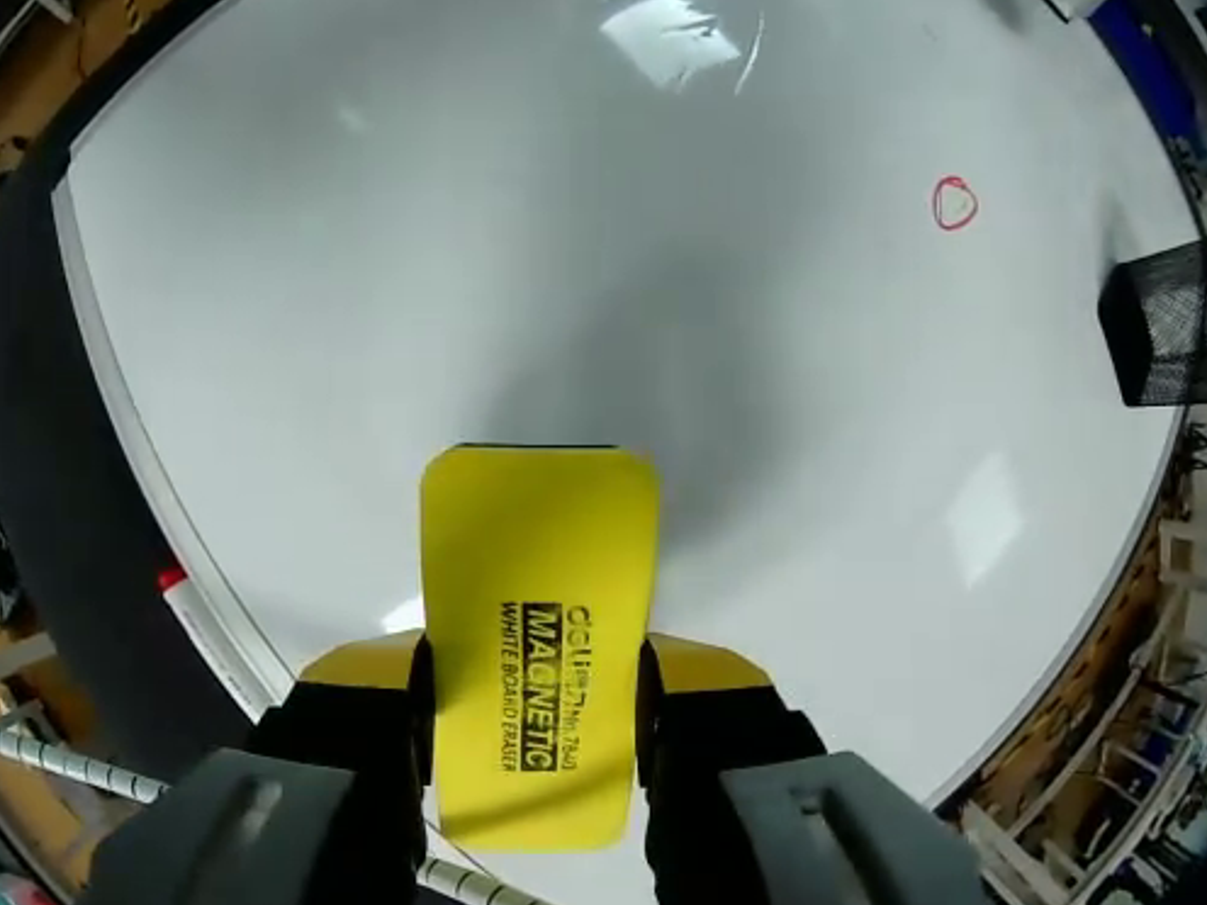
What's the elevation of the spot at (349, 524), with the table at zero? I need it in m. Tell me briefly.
Measured up from the table, the spot at (349, 524) is at 0.000 m.

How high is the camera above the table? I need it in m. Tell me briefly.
The camera is 0.162 m above the table.

